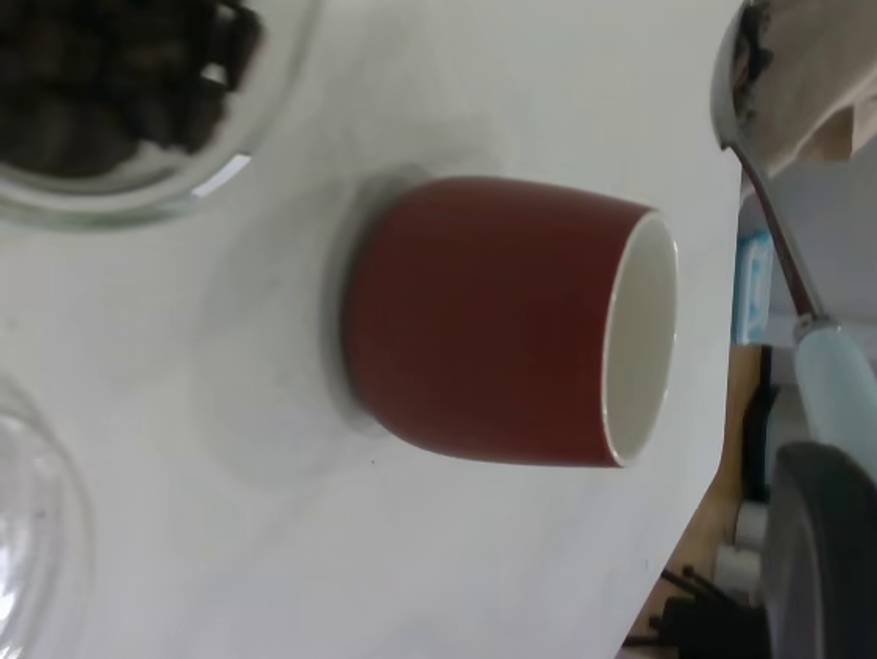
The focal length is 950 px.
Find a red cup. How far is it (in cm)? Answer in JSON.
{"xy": [500, 317], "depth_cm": 27.0}
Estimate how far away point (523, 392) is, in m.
0.269
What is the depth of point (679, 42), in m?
0.613
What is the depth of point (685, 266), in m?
0.696
